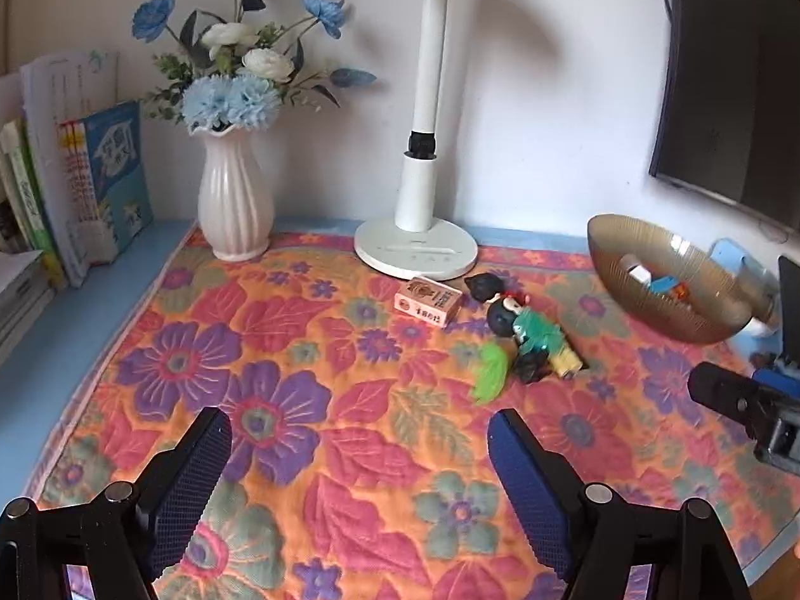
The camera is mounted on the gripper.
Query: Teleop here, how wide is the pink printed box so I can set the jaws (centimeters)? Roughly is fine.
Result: About 6 centimetres.
